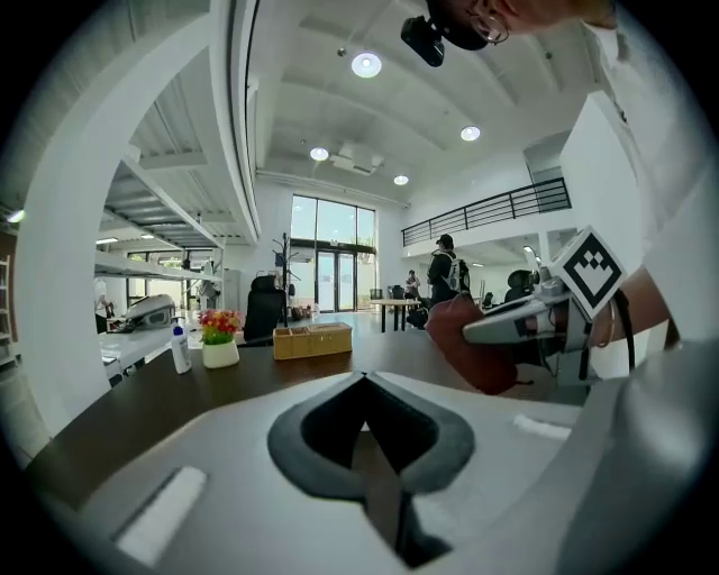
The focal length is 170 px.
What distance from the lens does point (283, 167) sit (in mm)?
4599

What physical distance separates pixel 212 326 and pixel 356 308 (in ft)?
19.575

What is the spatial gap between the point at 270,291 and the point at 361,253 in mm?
5185

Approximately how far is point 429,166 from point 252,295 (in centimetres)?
654.9

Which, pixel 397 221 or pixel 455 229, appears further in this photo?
pixel 397 221

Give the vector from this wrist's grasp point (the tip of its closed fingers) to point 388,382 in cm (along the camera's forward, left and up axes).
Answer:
(-1.8, -0.9, -0.3)

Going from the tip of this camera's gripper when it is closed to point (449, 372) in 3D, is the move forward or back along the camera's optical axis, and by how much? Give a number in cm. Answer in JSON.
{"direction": "forward", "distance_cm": 32.2}

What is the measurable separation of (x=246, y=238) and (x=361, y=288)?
4.186 meters

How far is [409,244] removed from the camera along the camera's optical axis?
6.536 m

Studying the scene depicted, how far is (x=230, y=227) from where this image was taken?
352.6 cm

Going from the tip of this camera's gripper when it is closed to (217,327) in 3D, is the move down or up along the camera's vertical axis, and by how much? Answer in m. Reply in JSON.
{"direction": "down", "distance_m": 0.067}

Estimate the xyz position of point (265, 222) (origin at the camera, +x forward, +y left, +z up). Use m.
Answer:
(4.672, 2.945, 2.031)

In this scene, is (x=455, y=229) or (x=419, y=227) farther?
(x=419, y=227)

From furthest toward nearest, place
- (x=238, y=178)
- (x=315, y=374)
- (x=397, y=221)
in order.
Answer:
(x=397, y=221)
(x=238, y=178)
(x=315, y=374)

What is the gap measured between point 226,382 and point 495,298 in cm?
601.1

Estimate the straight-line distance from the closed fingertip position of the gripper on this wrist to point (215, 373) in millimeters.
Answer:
536

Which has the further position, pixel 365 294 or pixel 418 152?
pixel 365 294

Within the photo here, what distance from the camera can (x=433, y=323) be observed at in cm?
22.8

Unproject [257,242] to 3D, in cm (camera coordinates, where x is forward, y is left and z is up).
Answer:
(455.8, 309.6, 139.0)

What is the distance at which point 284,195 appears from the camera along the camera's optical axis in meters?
4.955

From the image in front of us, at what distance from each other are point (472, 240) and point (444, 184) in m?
2.357

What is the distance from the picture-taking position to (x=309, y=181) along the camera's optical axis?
4.952m

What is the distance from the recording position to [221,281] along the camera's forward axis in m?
1.846

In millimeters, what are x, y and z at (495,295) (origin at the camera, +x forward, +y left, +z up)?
(4348, -4163, -250)

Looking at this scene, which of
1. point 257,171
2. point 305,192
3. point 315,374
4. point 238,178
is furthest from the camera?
point 305,192

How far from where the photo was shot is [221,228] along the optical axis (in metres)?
3.538

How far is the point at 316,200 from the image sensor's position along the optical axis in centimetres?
561.6
